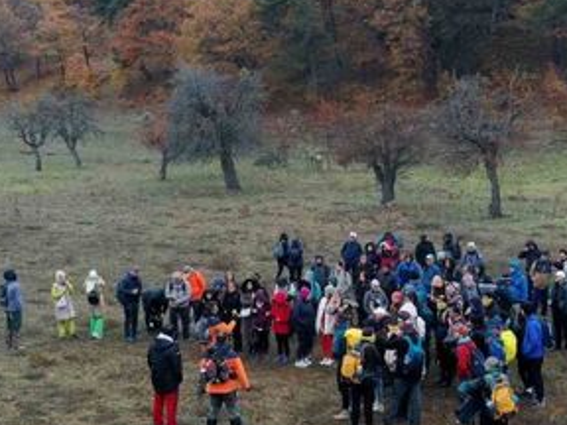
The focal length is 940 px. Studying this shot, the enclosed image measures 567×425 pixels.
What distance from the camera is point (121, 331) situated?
1944cm

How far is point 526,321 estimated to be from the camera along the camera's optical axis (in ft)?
44.7

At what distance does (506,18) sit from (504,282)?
50.3m

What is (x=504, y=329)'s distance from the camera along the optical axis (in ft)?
44.9

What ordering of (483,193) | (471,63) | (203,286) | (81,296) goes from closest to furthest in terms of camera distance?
(203,286), (81,296), (483,193), (471,63)

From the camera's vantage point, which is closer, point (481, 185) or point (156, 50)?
point (481, 185)

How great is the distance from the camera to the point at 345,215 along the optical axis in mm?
32385

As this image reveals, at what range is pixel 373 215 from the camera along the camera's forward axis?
32.1m

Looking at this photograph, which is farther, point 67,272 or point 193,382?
point 67,272

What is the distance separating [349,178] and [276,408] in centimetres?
3033

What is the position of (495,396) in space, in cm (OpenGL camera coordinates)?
(257, -224, -1124)

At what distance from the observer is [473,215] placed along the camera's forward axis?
104ft

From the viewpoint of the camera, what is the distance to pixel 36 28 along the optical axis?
261 feet

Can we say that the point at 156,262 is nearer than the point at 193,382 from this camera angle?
No

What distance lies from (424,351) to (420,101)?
49.1 meters

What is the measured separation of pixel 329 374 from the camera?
1609cm

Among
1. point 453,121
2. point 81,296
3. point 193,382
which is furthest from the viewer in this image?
point 453,121

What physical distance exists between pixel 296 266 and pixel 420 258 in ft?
10.5

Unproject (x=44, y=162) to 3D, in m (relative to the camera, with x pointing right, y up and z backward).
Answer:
(-12.78, 2.71, -52.86)

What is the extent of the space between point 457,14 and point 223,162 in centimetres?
2653

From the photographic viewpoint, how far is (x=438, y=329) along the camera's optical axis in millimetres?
15165

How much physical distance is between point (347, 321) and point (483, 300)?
90.0 inches

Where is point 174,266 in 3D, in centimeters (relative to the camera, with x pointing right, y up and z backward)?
(-282, -142, -2521)
